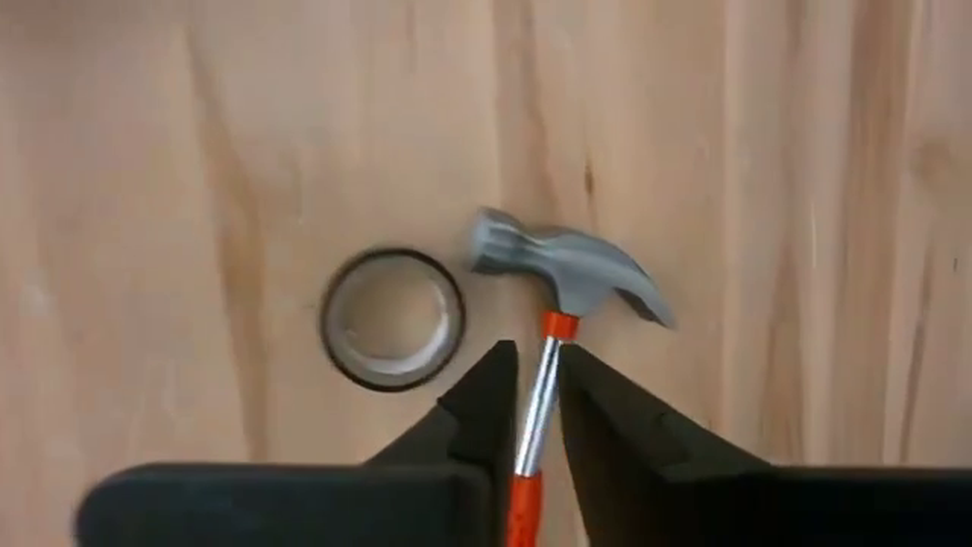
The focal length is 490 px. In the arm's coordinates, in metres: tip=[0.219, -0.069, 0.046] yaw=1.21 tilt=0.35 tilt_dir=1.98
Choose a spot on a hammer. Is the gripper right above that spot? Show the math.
Hammer: at (565, 281)
Where the gripper would land: (480, 320)
Offset right in the image ≈ 0.023 m
Offset up in the image ≈ 0.014 m
Image right, in the arm's axes = (cos(yaw), sin(yaw)) = (cos(1.21), sin(1.21)) = (0.353, 0.936)
Image up, in the arm's axes = (-sin(yaw), cos(yaw)) = (-0.936, 0.353)
Move = offset right × image right + offset up × image up = 0.023 × (0.353, 0.936) + 0.014 × (-0.936, 0.353) = (-0.005, 0.026) m
Target = tip + move = (0.219, -0.069) + (-0.005, 0.026) = (0.214, -0.043) m
Distance to move = √((-0.005)² + 0.026²) = 0.026 m
Lined up (within 0.02 m)? 0.026 ≥ 0.02, so no
